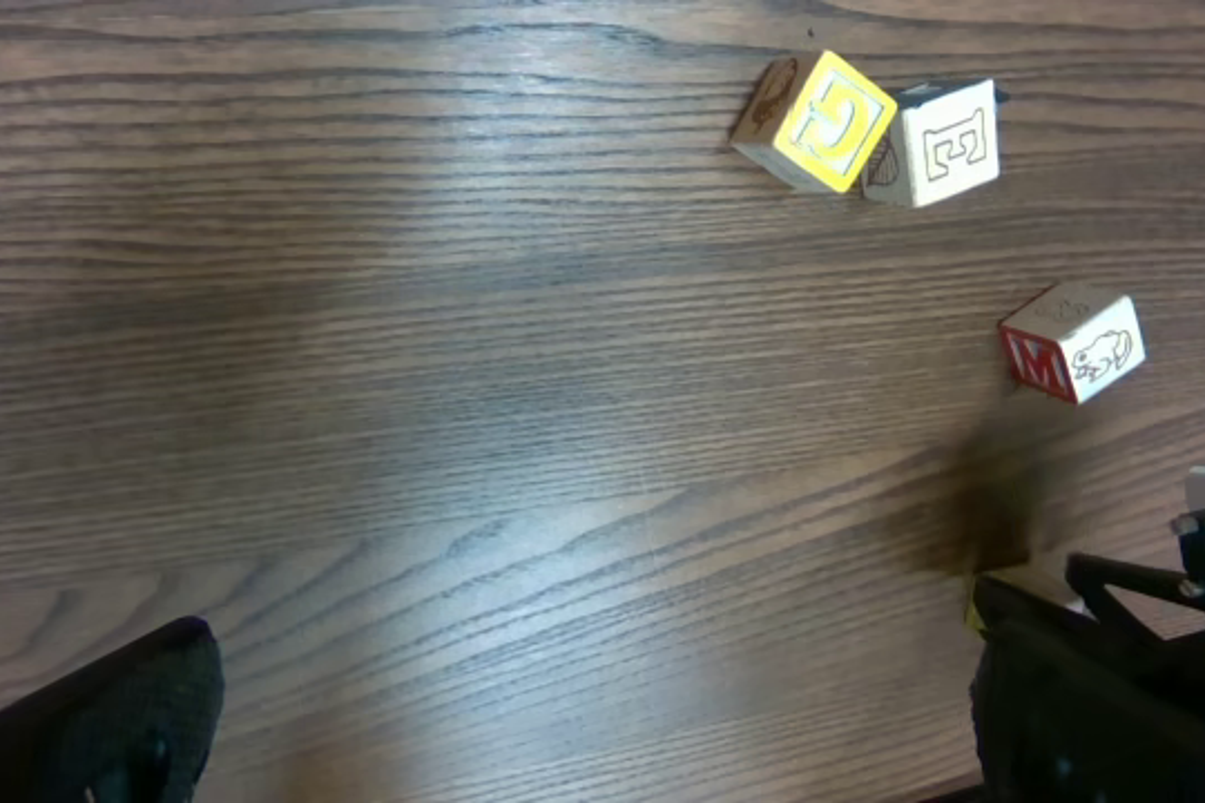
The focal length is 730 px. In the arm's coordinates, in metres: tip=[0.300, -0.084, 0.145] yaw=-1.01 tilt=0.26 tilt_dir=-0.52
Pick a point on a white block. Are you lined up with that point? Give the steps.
White block: pixel (936, 152)
Going straight down, the gripper lands at: (474, 352)
Gap right in the image ≈ 0.138 m
Gap up in the image ≈ 0.065 m
Image right, in the arm's axes = (cos(yaw), sin(yaw)) = (cos(-1.01), sin(-1.01)) = (0.532, -0.847)
Image up, in the arm's axes = (-sin(yaw), cos(yaw)) = (0.847, 0.532)
Move = gap right × image right + gap up × image up = 0.138 × (0.532, -0.847) + 0.065 × (0.847, 0.532) = (0.128, -0.082) m
Goal = tip + move = (0.300, -0.084) + (0.128, -0.082) = (0.428, -0.166) m
Distance to move = √(0.128² + (-0.082)²) = 0.152 m
Lined up (within 0.02 m)? 0.152 ≥ 0.02, so no
